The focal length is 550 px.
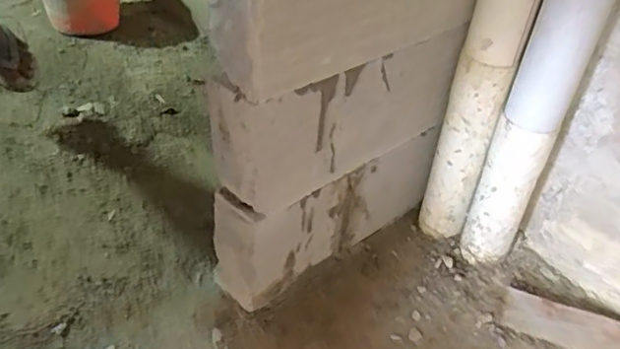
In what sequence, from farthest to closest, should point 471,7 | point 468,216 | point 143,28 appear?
point 143,28
point 468,216
point 471,7

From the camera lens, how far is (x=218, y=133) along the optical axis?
2.441 ft

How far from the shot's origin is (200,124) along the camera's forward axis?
4.405ft

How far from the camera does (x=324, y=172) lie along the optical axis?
835mm

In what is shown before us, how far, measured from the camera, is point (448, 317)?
928mm

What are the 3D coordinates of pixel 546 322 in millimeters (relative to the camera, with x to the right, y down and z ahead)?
(391, 245, 907)

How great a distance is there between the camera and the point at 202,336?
2.802 feet

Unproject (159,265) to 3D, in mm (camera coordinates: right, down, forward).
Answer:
(-264, 160, 966)

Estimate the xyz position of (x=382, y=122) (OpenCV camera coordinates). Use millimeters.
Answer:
(114, -81, 865)

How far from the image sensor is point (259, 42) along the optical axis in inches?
23.66

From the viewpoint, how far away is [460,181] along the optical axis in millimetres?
969

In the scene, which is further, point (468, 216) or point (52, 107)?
point (52, 107)

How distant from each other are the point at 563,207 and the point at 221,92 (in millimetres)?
635

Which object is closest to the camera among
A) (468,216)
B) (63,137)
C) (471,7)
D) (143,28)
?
(471,7)

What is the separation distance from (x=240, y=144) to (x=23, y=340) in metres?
0.463

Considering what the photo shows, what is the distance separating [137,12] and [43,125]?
63.5 cm

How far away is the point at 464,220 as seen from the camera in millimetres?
1025

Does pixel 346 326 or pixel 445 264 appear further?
pixel 445 264

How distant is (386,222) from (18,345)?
65.3 cm

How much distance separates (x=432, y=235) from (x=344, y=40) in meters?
0.503

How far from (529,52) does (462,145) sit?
0.193 metres

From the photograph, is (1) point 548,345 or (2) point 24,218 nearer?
(1) point 548,345

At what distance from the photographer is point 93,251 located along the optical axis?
3.223 ft
